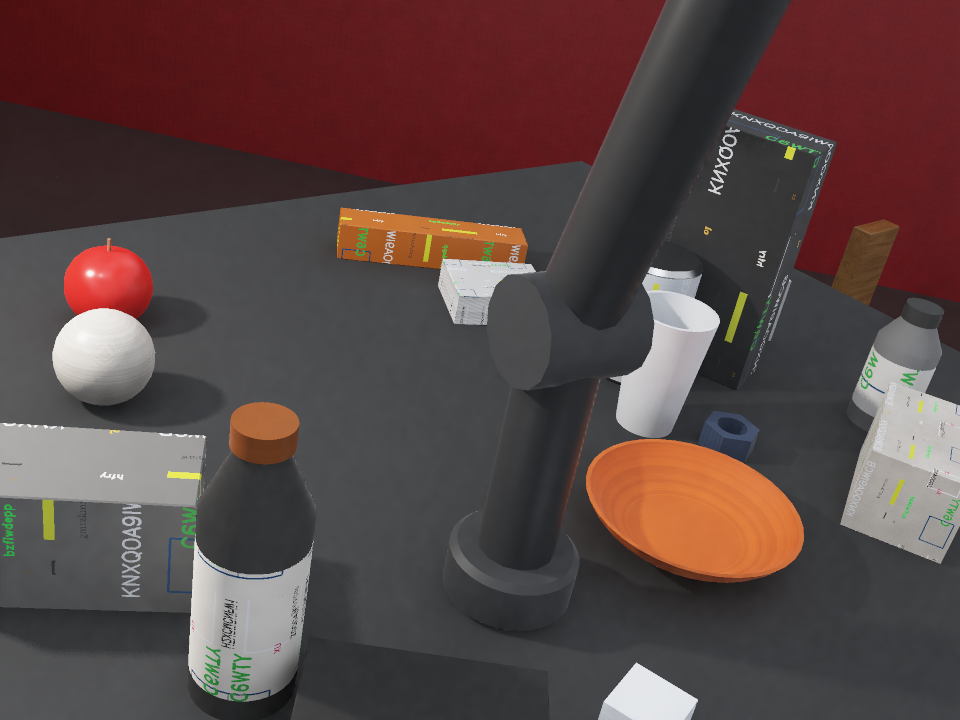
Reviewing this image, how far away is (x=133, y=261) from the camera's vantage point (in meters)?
0.811

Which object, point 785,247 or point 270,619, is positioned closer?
point 270,619

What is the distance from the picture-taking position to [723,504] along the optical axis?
75.1 cm

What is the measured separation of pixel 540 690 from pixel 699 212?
479 mm

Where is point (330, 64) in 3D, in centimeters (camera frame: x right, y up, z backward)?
(-50.8, 100.5, -359.8)

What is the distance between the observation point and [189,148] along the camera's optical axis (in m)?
3.717

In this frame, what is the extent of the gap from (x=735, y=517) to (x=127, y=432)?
411mm

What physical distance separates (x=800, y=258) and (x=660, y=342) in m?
3.121

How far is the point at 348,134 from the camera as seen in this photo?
12.159 ft

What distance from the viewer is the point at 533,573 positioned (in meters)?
0.608

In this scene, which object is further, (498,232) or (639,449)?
(498,232)

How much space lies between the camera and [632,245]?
1.614 feet

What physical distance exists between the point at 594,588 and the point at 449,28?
309.6cm

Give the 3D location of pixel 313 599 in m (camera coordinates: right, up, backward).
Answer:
(-0.096, -0.138, -0.608)

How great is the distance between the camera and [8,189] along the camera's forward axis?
10.387 ft

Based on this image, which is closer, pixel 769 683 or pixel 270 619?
pixel 270 619

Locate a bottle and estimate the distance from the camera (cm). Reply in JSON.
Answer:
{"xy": [251, 570], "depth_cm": 47.7}

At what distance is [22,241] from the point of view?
36.54 inches
